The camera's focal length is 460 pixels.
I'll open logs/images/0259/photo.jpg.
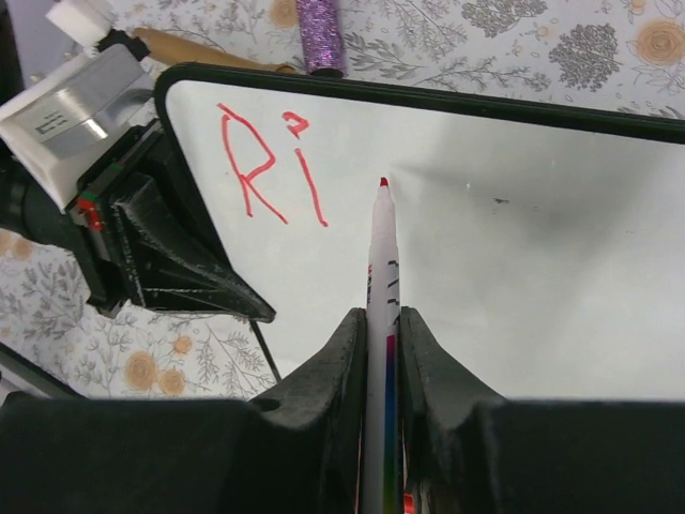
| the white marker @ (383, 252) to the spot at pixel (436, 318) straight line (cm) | 11.2 |
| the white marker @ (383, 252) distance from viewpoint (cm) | 15.0 |
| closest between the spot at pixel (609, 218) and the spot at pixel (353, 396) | spot at pixel (353, 396) |
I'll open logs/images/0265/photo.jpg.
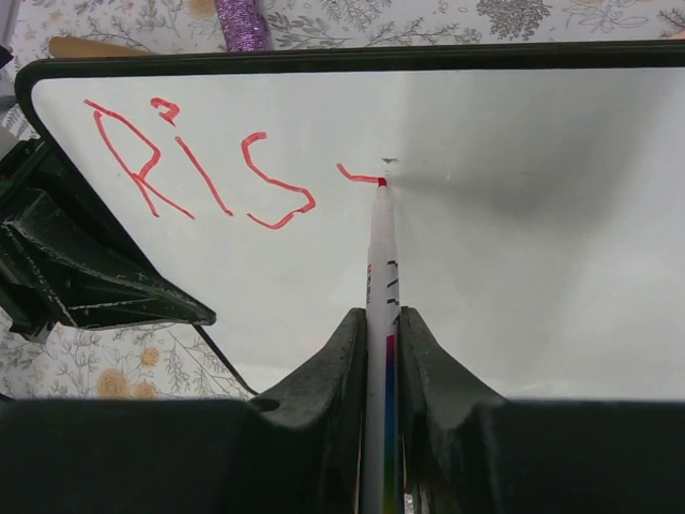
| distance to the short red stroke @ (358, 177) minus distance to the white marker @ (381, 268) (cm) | 4.5 |
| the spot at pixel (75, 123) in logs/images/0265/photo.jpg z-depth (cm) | 20.1 |
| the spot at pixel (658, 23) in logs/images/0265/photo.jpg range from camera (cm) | 33.5 |
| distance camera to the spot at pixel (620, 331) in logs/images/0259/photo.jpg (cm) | 20.4 |
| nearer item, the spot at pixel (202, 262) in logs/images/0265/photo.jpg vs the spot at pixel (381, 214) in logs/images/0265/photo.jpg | spot at pixel (381, 214) in logs/images/0265/photo.jpg |
